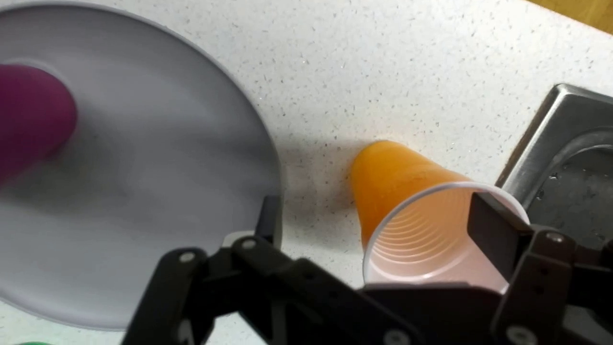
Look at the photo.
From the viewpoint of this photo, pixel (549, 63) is 0.274 m away.
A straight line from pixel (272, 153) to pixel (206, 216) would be 0.079 m long.
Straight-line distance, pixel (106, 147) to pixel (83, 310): 0.154 m.
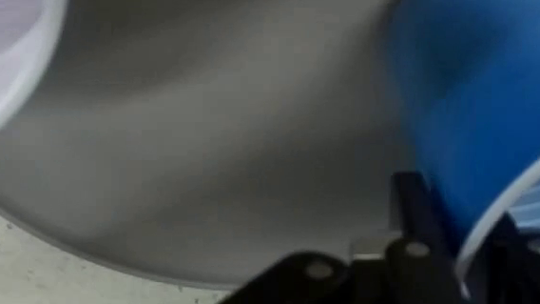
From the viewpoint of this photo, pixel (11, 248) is 0.286 m away.
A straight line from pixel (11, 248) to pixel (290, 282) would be 0.200 m long.
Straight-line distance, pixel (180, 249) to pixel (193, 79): 0.070 m.
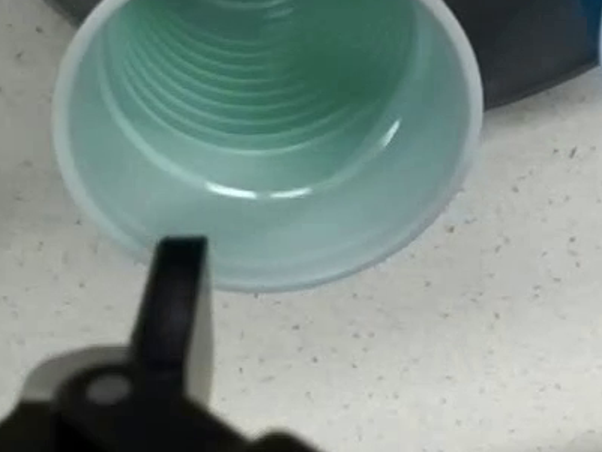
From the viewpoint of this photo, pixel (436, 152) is 0.254 m away.
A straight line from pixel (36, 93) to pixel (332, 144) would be 0.123 m long.
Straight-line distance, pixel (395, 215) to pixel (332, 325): 0.174 m.
